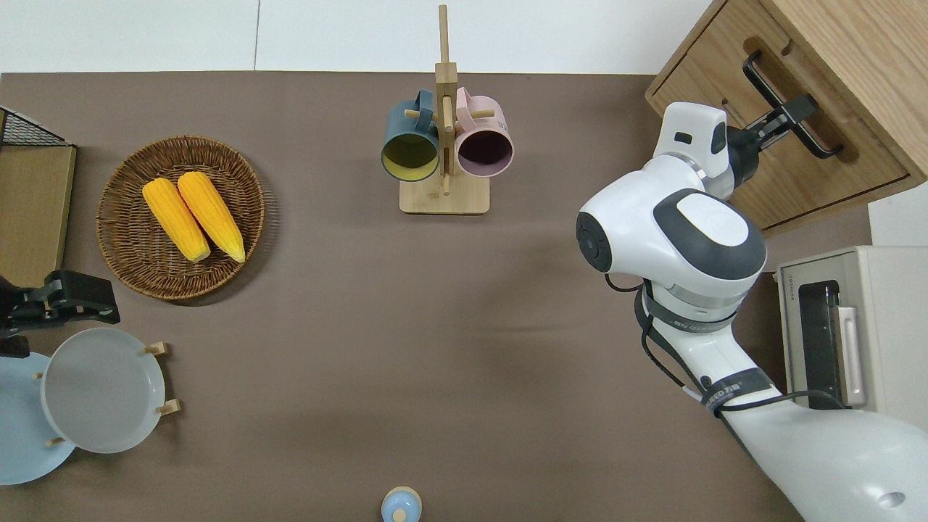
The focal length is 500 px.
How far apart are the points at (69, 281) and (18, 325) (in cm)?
5.4
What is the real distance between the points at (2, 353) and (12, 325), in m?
0.086
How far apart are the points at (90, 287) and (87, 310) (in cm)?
3.3
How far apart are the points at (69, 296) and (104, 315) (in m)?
0.077
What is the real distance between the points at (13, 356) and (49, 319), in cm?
9.7
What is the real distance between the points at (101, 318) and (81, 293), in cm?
6.2
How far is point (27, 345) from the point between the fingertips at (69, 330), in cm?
4.2
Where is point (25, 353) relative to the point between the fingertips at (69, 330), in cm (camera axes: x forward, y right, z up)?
-1.1, -3.6, -2.1
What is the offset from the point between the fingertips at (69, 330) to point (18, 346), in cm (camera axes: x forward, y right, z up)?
-1.6, -3.9, -1.3
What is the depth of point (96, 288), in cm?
47.5
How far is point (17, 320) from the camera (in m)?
0.430
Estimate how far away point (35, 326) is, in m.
0.443
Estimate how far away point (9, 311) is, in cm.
40.5
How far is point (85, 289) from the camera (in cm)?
44.9
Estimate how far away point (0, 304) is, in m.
0.397
